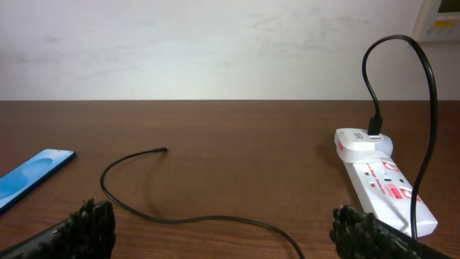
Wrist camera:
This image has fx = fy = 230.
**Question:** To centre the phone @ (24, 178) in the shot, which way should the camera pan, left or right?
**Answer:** left

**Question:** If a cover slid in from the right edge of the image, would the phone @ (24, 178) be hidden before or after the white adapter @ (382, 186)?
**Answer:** after

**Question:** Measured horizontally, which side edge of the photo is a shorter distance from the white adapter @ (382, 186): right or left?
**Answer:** right

